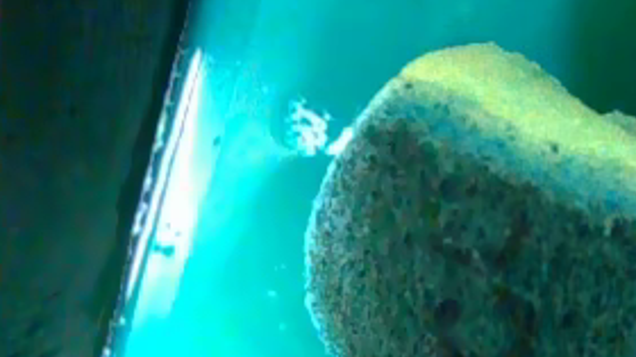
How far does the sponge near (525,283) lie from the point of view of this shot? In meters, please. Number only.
0.063
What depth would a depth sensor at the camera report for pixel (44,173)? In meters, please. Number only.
0.140
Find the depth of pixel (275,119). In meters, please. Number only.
0.145
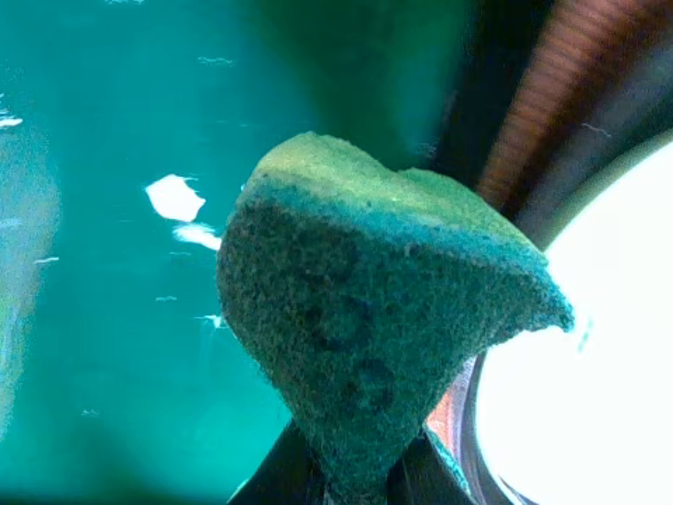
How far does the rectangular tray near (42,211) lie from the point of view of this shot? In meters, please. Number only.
0.139
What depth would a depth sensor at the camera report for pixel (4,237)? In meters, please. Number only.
0.142
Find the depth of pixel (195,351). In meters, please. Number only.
0.168
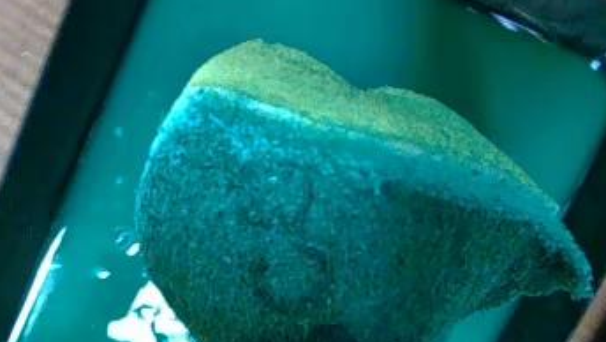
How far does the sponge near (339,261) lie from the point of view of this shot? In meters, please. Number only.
0.065
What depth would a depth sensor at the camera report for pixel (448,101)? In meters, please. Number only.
0.212
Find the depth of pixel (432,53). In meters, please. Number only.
0.211
